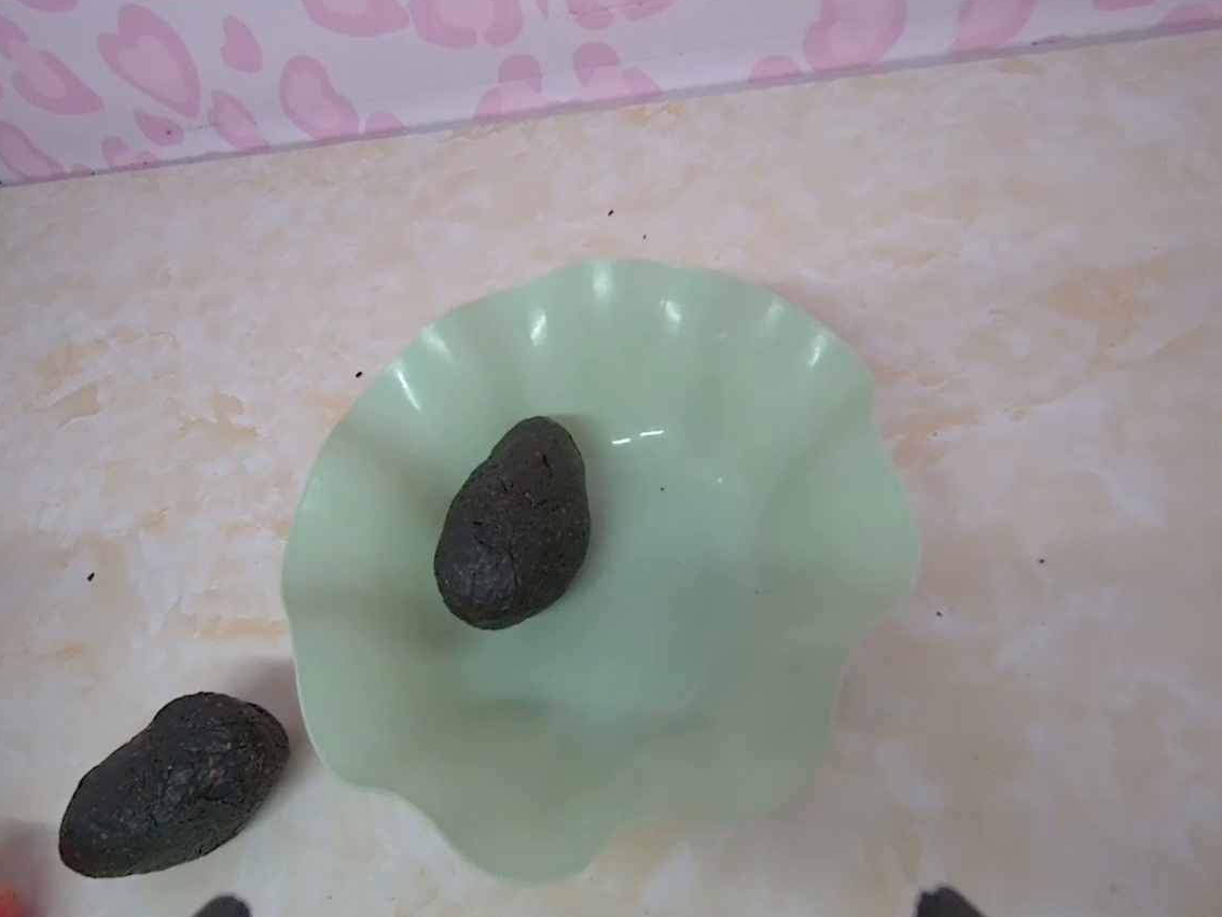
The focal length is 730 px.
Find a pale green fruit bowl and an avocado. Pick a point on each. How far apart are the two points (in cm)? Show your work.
Pale green fruit bowl: pixel (642, 704), depth: about 27.6 cm
Avocado: pixel (513, 538), depth: about 27.4 cm
Offset in the image plane: about 7.7 cm
Depth offset = 27.6 - 27.4 = 0.2 cm
Straight-line distance = sqrt(offset in the image plane^2 + depth offset^2) = sqrt(7.7^2 + 0.2^2) = 7.7 cm
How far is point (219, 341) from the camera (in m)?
0.452
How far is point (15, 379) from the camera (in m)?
0.482
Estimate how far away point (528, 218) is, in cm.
43.9
